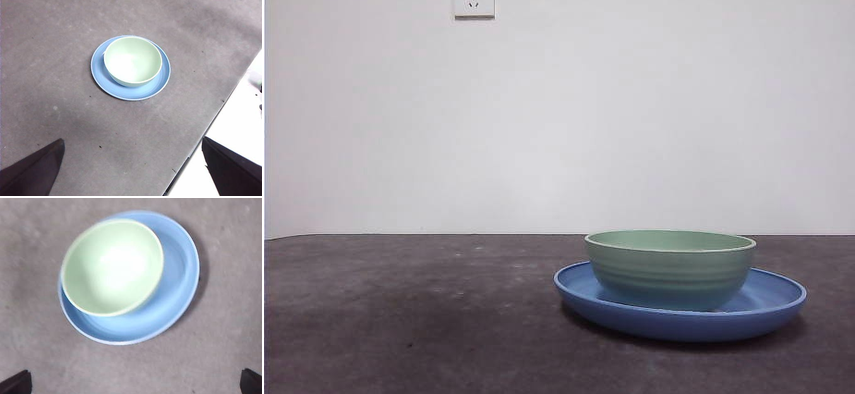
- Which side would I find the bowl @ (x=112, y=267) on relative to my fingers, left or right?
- left
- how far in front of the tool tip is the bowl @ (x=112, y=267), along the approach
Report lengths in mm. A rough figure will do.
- 307 mm
